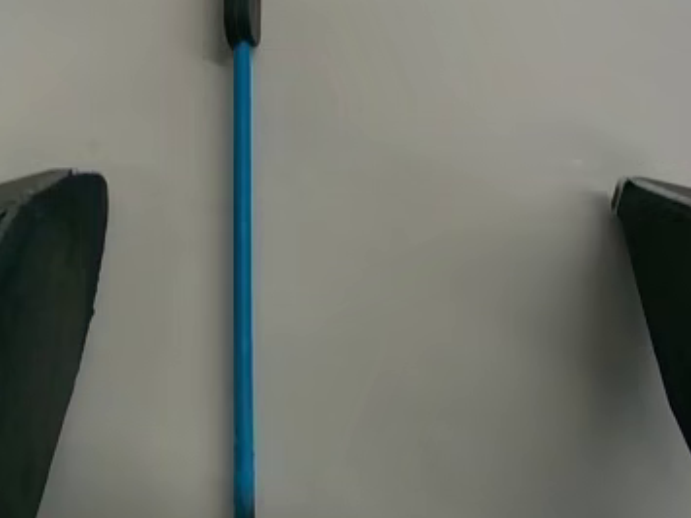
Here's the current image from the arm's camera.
From this vantage point, how far off is the spot at (211, 187)?
Answer:
0.099 m.
From this vantage point, how far off is the spot at (366, 174)?
Answer:
0.102 m.
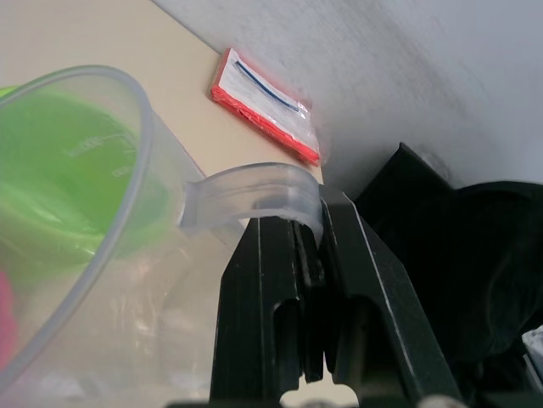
From this vantage point, how far off is the spot at (427, 110)?
Answer:
0.744 m.
From this vantage point, how far off is the spot at (377, 155)?
Answer:
0.820 m.
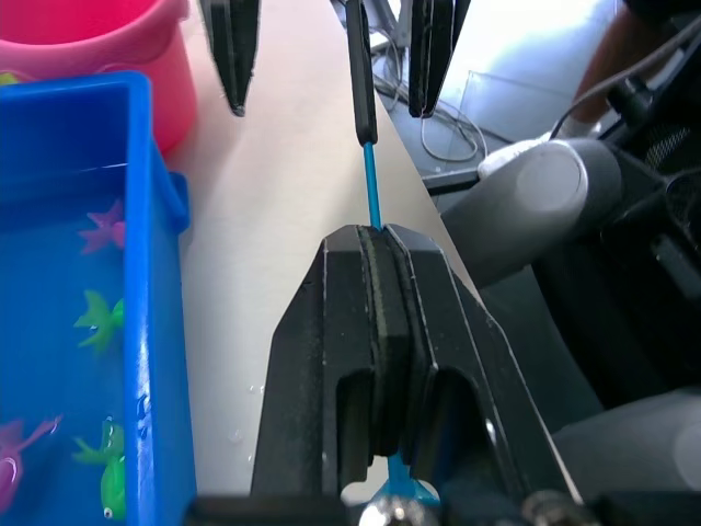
From this vantage point, how far off is the spot at (671, 430)?
Answer:
0.327 m.
From this vantage point, how far off is the spot at (319, 333)?
Answer:
0.061 m.
